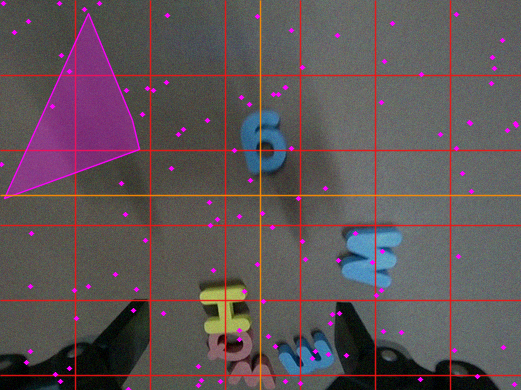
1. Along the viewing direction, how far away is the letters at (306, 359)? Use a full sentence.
The letters at (306, 359) are at a depth of 222 millimetres.
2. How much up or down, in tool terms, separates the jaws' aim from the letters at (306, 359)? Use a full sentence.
The gripper's vertical error to the letters at (306, 359), expressed in its own frame, is 57 millimetres down.
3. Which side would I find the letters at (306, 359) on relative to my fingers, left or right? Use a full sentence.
With respect to the fingers, the letters at (306, 359) are located on the right.
